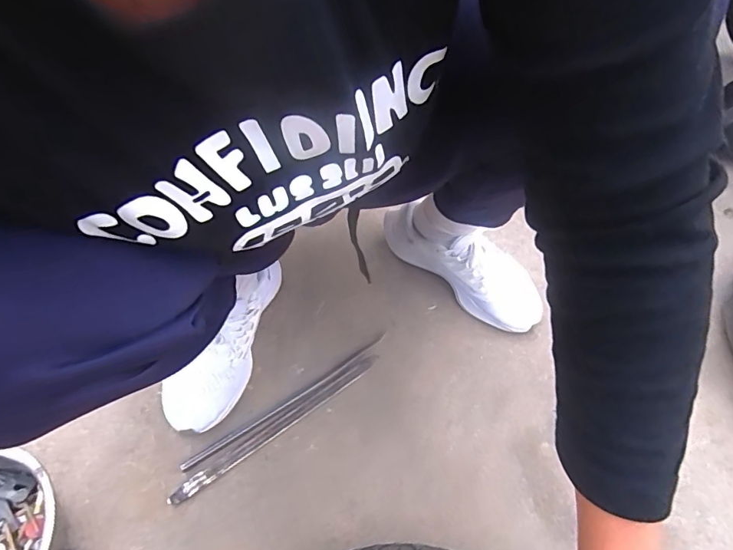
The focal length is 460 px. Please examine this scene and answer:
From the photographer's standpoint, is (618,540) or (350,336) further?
(350,336)

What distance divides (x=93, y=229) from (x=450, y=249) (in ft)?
1.478

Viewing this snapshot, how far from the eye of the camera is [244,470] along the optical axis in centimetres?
54.3

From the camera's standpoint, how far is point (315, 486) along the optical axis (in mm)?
538

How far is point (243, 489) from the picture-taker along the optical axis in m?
0.533

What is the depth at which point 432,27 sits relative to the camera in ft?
0.713

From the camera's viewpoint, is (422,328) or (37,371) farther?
(422,328)

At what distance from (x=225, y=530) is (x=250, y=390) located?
15.9 centimetres

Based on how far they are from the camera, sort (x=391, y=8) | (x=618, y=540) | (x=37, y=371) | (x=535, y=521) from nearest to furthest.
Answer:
(x=391, y=8), (x=37, y=371), (x=618, y=540), (x=535, y=521)

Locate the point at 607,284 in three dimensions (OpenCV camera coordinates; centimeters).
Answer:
(12.3, 0.5, 22.8)

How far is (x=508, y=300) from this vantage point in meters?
0.615

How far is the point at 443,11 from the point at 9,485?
603 millimetres

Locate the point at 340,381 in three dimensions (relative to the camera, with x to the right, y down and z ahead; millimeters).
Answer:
(-32, 140, 601)

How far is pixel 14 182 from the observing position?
0.196 m

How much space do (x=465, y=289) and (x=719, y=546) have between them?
1.357ft

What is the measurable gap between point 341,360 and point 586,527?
386 mm

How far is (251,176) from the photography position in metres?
0.234

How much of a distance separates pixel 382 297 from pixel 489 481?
0.281m

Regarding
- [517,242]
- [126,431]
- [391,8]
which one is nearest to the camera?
[391,8]

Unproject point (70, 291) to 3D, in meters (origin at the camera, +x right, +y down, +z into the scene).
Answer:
(-0.144, 0.008, 0.230)

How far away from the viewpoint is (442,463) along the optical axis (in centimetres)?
54.8

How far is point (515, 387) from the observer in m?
0.604

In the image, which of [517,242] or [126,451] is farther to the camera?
[517,242]
